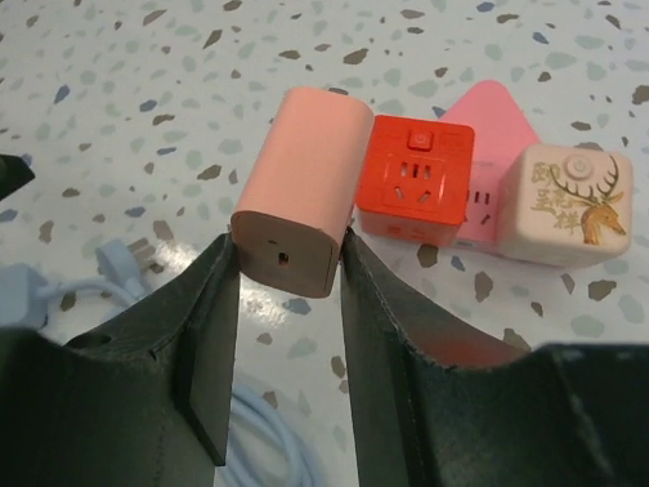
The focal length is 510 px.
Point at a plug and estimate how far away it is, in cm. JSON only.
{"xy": [304, 197], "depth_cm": 11.7}
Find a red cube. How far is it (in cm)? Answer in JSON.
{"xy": [420, 171], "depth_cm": 27.9}
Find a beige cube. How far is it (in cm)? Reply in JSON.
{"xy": [574, 197], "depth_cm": 26.3}
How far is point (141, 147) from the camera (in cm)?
42.3
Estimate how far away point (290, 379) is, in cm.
32.1
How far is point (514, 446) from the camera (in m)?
0.038
